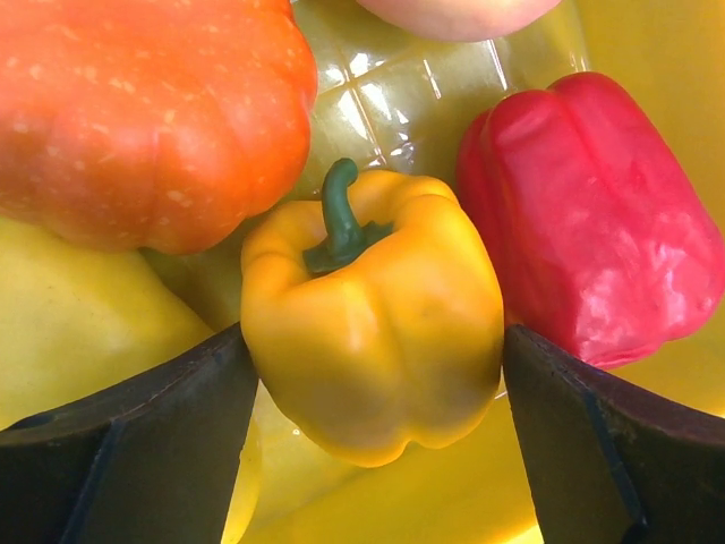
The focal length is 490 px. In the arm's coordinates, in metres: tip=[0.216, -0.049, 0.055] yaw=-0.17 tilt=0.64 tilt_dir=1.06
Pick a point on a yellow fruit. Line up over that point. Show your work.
Yellow fruit: at (41, 328)
Where the gripper would land: (378, 335)
Offset right in the picture ≈ -0.086 m
Offset up in the picture ≈ 0.014 m
Picture right, in the arm's axes = (cos(yaw), sin(yaw)) = (cos(-0.17), sin(-0.17)) = (0.986, -0.169)
Picture up, in the arm's axes = (-sin(yaw), cos(yaw)) = (0.169, 0.986)
Move = offset right × picture right + offset up × picture up = -0.086 × (0.986, -0.169) + 0.014 × (0.169, 0.986) = (-0.082, 0.028) m
New position = tip + move = (0.216, -0.049) + (-0.082, 0.028) = (0.134, -0.021) m
Distance to move = √((-0.082)² + 0.028²) = 0.087 m
Lined up before the move (within 0.02 m)? 0.087 ≥ 0.02, so no
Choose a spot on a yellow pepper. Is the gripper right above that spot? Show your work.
Yellow pepper: at (391, 306)
Where the gripper would land: (378, 335)
Offset right in the picture ≈ -0.005 m (measured in the arm's xy plane; from this camera angle, the point appears right of the landing spot)
Offset up in the picture ≈ 0.021 m
Picture right, in the arm's axes = (cos(yaw), sin(yaw)) = (cos(-0.17), sin(-0.17)) = (0.986, -0.169)
Picture up, in the arm's axes = (-sin(yaw), cos(yaw)) = (0.169, 0.986)
Move = offset right × picture right + offset up × picture up = -0.005 × (0.986, -0.169) + 0.021 × (0.169, 0.986) = (-0.001, 0.022) m
New position = tip + move = (0.216, -0.049) + (-0.001, 0.022) = (0.215, -0.027) m
Distance to move = √((-0.001)² + 0.022²) = 0.022 m
Lined up (within 0.02 m)? 0.022 ≥ 0.02, so no
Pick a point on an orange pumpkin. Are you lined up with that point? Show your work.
Orange pumpkin: at (119, 113)
Where the gripper would land: (378, 335)
Offset right in the picture ≈ -0.057 m
Offset up in the picture ≈ 0.062 m
Picture right, in the arm's axes = (cos(yaw), sin(yaw)) = (cos(-0.17), sin(-0.17)) = (0.986, -0.169)
Picture up, in the arm's axes = (-sin(yaw), cos(yaw)) = (0.169, 0.986)
Move = offset right × picture right + offset up × picture up = -0.057 × (0.986, -0.169) + 0.062 × (0.169, 0.986) = (-0.046, 0.071) m
New position = tip + move = (0.216, -0.049) + (-0.046, 0.071) = (0.170, 0.022) m
Distance to move = √((-0.046)² + 0.071²) = 0.085 m
Lined up (within 0.02 m)? 0.085 ≥ 0.02, so no
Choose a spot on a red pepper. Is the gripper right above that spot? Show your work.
Red pepper: at (595, 215)
Where the gripper would land: (378, 335)
Offset right in the picture ≈ 0.053 m
Offset up in the picture ≈ 0.039 m
Picture right, in the arm's axes = (cos(yaw), sin(yaw)) = (cos(-0.17), sin(-0.17)) = (0.986, -0.169)
Picture up, in the arm's axes = (-sin(yaw), cos(yaw)) = (0.169, 0.986)
Move = offset right × picture right + offset up × picture up = 0.053 × (0.986, -0.169) + 0.039 × (0.169, 0.986) = (0.059, 0.029) m
New position = tip + move = (0.216, -0.049) + (0.059, 0.029) = (0.275, -0.020) m
Distance to move = √(0.059² + 0.029²) = 0.066 m
Lined up (within 0.02 m)? 0.066 ≥ 0.02, so no
